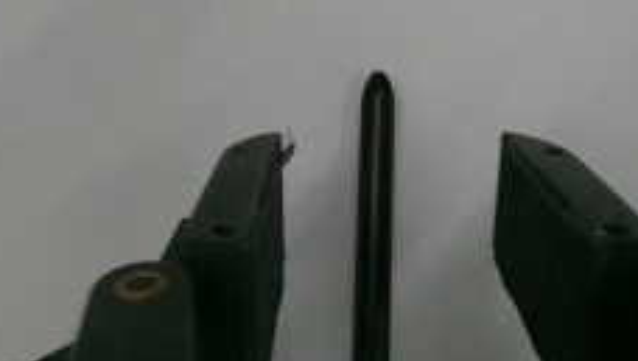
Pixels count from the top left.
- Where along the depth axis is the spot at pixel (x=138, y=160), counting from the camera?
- 141 millimetres
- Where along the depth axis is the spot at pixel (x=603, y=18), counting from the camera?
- 138 millimetres
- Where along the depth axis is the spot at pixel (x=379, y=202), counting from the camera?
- 132 millimetres
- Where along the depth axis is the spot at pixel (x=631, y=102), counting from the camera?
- 135 millimetres
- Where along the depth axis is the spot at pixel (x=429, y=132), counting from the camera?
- 137 millimetres
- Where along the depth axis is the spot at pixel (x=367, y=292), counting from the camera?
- 130 millimetres
